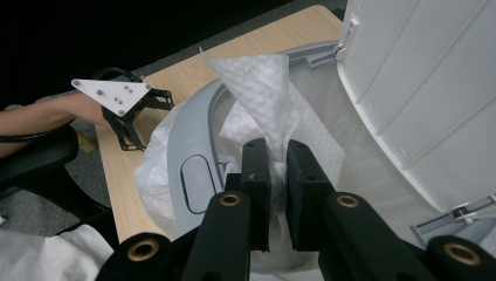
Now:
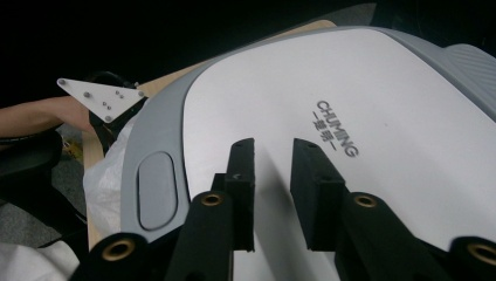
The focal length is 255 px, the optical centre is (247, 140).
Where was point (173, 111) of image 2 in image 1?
[201, 120]
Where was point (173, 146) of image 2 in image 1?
[206, 151]
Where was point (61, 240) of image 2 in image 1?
[85, 223]
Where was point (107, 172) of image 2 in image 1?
[152, 171]
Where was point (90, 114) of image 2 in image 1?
[103, 109]
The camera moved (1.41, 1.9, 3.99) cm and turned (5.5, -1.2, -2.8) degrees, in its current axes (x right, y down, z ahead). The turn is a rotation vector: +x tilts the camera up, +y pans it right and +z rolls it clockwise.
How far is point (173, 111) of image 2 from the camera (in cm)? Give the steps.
Match in image 1: (201, 120)
Lens distortion: small
With the camera's turn undone = (201, 120) rotated by (-5.5, 1.2, 2.8) degrees = (207, 142)
Disparity in x = 207 - 173 = 34 px
Pixels from centre = 207 - 247 = -40 px
Depth = (focal length * move right - pixels from centre * move ahead) / disparity = (255 * 1.41 - (-40) * 3.99) / 34 = (359.55 - (-159.6)) / 34 = 519.15 / 34 = 15.3 cm
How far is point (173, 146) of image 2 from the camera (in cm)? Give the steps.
Match in image 1: (206, 151)
Lens distortion: small
With the camera's turn undone = (206, 151) rotated by (-5.5, 1.2, 2.8) degrees = (210, 174)
Disparity in x = 210 - 173 = 37 px
Pixels from centre = 210 - 247 = -37 px
Depth = (focal length * move right - pixels from centre * move ahead) / disparity = (255 * 1.41 - (-37) * 3.99) / 37 = (359.55 - (-147.63)) / 37 = 507.18 / 37 = 13.7 cm
